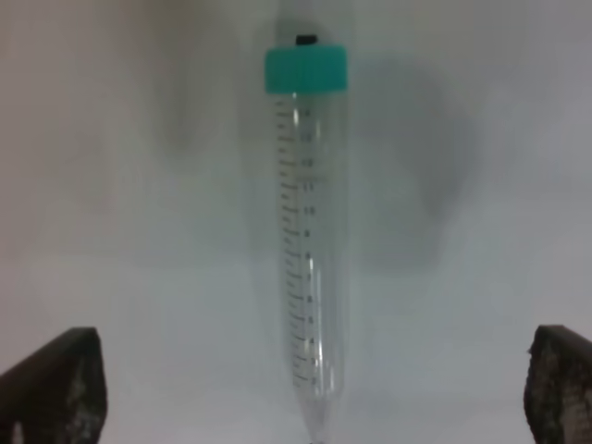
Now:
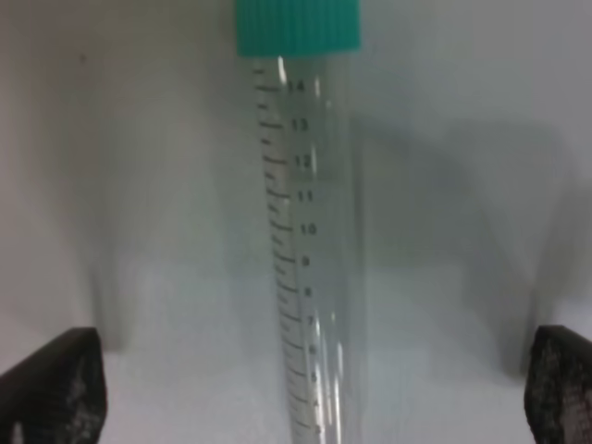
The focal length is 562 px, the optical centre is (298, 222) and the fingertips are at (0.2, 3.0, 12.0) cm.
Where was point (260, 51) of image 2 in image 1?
[280, 88]
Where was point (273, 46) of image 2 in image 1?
[290, 85]
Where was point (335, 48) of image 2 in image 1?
[331, 88]
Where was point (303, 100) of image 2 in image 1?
[309, 122]
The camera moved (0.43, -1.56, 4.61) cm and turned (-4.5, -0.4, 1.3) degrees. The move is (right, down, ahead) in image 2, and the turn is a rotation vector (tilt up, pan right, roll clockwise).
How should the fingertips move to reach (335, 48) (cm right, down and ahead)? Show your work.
In image 1: (331, 88)
Lens distortion: small
Corrected for the turn = (331, 88) rotated by (4.5, 0.4, -1.3) degrees = (332, 40)
Disparity in y = 40 - 48 = -8 px, too small to triangulate
Estimated depth ≈ 10.4 cm
Right of the camera = (x - centre x) × depth / focal length = (335 - 298) × 10.4 / 562 = 0.7 cm
Down from the camera = (y - centre y) × depth / focal length = (48 - 222) × 10.4 / 562 = -3.2 cm
Offset = (right, down, depth) - fingertips = (0.7, -3.2, 10.4) - (0.2, 3.0, 12.0) = (0.5, -6.2, -1.6) cm
Between the fingers? no
